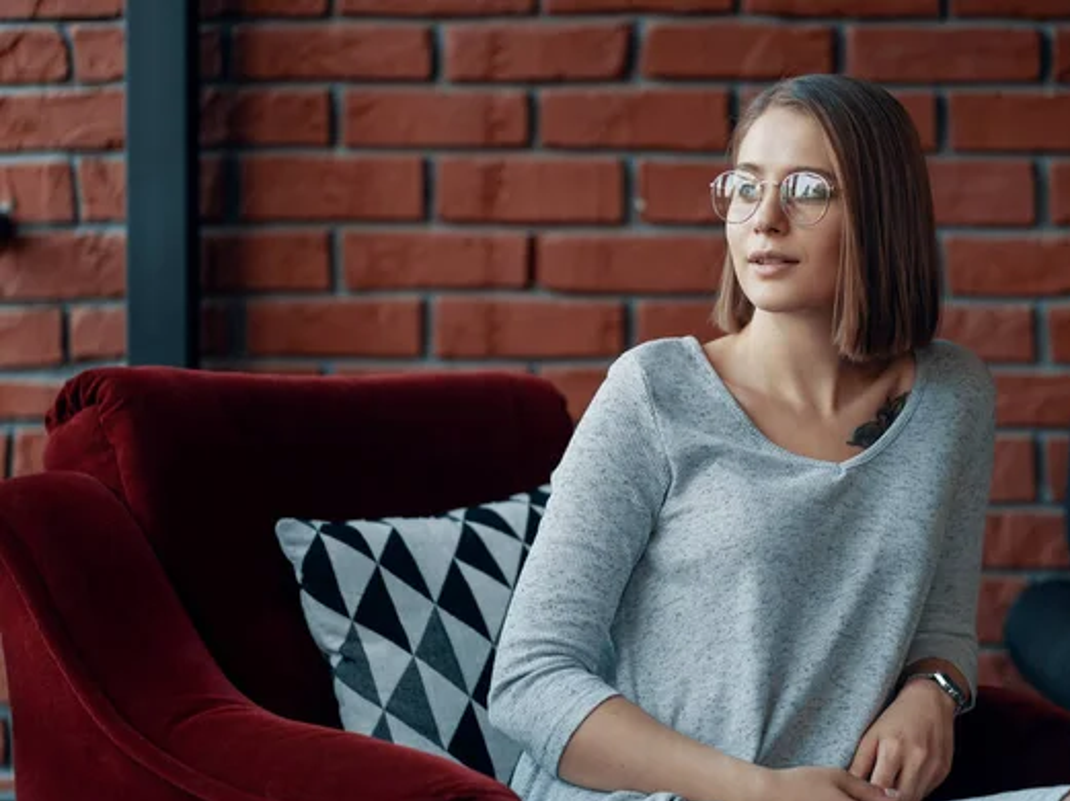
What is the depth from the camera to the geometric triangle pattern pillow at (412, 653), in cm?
298.7
